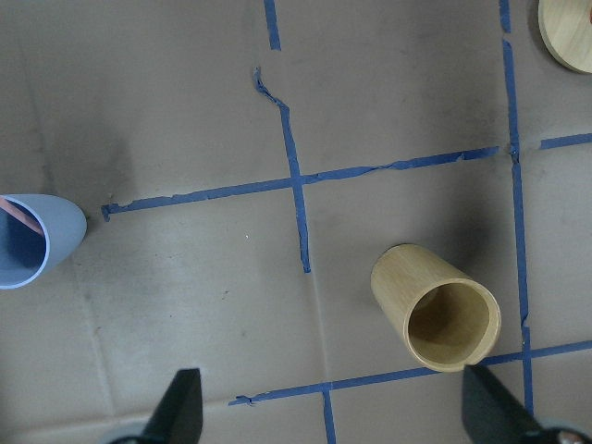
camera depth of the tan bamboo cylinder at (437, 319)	436 mm
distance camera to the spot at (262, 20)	426 mm
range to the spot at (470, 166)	458 mm
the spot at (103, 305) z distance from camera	468 mm
